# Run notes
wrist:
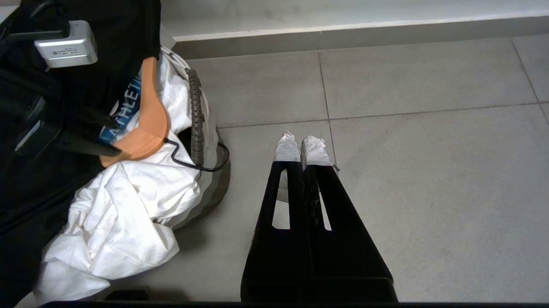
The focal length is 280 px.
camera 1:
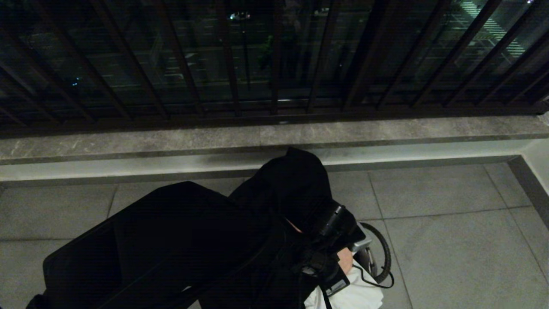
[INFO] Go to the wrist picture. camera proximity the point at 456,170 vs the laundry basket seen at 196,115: the laundry basket seen at 196,115
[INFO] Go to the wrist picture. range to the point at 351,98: 0.786 m
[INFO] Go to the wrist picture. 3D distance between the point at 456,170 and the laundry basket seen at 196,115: 0.669 m
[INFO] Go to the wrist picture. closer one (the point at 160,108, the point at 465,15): the point at 160,108
